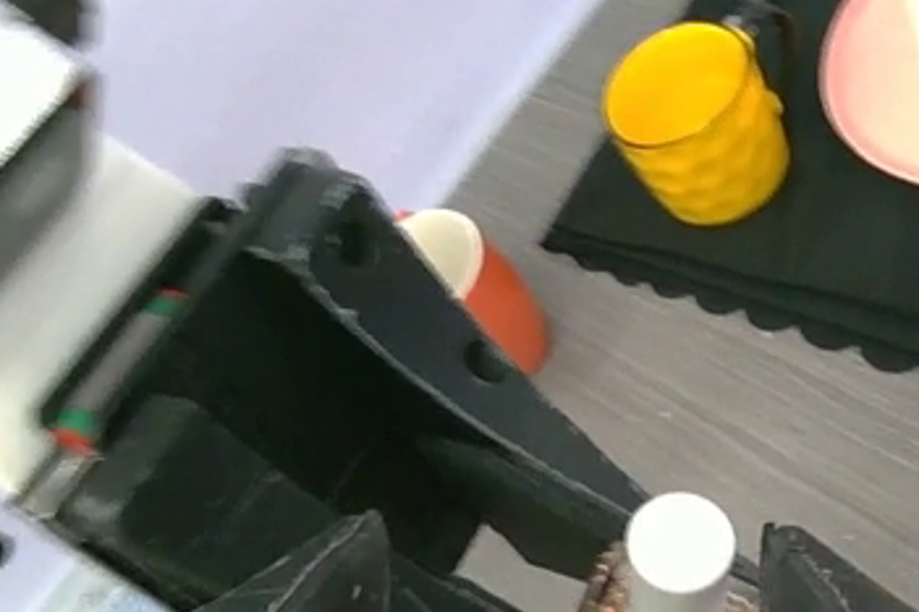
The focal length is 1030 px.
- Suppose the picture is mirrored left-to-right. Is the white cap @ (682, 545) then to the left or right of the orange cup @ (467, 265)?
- left
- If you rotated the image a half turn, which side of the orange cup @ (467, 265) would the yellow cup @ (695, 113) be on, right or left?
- left
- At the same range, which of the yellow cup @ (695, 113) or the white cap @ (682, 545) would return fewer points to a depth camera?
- the white cap
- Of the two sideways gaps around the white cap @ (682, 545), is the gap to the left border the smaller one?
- no
